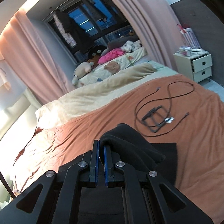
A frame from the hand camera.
Query: Checking: how far is the beige blanket at [95, 93] from my camera right now?
Result: Roughly 980 millimeters
Query: Check whether the distance from the camera to the spot at [173, 37] exceeds 420 millimeters.
Result: Yes
Query: how far apart the beige blanket at [95, 93] and the spot at [58, 89]
Result: Roughly 686 millimeters
Query: Estimate the distance that separates the spot at [132, 69] and the spot at [173, 37].
Result: Roughly 833 millimeters
Query: Would you say the spot at [117, 141] or the spot at [142, 181] is farther from the camera?
Result: The spot at [117, 141]
Query: How far apart, point to point, are the spot at [142, 181] and the spot at [140, 94]?
Result: Roughly 620 millimeters
Query: Need depth of the spot at [58, 89] from the camera.
Result: Roughly 1338 millimeters
